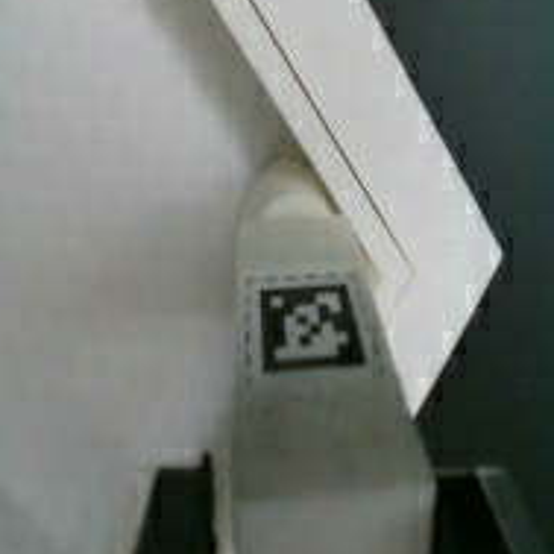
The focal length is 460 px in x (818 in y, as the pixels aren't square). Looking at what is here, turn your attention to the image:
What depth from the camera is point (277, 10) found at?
117 mm

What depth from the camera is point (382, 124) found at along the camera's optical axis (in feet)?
0.41

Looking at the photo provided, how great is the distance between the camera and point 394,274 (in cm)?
13.5

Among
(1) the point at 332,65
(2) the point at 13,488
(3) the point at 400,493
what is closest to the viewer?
(3) the point at 400,493

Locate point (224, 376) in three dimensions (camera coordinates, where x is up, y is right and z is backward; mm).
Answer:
(-20, -19, -166)

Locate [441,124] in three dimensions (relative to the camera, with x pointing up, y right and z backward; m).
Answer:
(0.029, 0.056, -0.158)

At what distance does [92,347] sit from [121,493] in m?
0.03

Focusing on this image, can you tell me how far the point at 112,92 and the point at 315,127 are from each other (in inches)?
2.52

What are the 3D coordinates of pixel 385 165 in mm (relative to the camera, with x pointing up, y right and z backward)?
(17, 30, -128)

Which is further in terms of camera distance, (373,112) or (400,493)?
(373,112)

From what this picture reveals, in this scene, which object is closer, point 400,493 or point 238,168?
point 400,493

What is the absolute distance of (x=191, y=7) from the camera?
0.14 metres

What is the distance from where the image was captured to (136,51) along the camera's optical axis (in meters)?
0.14

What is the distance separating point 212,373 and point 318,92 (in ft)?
0.24

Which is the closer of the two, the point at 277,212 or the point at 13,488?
the point at 277,212

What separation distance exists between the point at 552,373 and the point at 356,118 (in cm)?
11.4

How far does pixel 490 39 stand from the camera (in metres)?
0.15

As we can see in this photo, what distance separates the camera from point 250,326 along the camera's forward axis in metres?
0.09

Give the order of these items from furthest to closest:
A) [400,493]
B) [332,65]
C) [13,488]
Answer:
1. [13,488]
2. [332,65]
3. [400,493]

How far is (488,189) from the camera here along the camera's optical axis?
0.16m

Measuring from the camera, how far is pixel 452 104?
0.514 feet

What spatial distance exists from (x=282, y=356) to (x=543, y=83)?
12.8 cm

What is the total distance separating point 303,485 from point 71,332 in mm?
117
